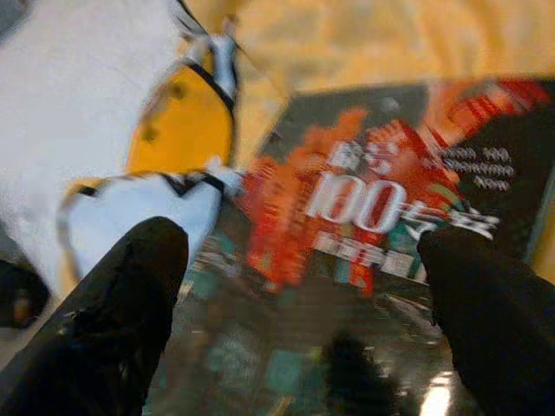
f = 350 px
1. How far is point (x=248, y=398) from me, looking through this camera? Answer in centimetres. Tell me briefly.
Point (x=248, y=398) is at a depth of 13.6 centimetres.
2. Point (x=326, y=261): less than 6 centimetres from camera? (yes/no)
no
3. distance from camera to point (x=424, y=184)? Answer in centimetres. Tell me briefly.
Point (x=424, y=184) appears at a camera distance of 14.2 centimetres.
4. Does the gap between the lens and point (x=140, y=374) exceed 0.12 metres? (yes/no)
no
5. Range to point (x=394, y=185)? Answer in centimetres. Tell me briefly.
The depth of point (x=394, y=185) is 14.9 centimetres.
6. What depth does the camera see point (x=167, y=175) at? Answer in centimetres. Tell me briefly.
The distance from the camera to point (x=167, y=175) is 22.9 centimetres.
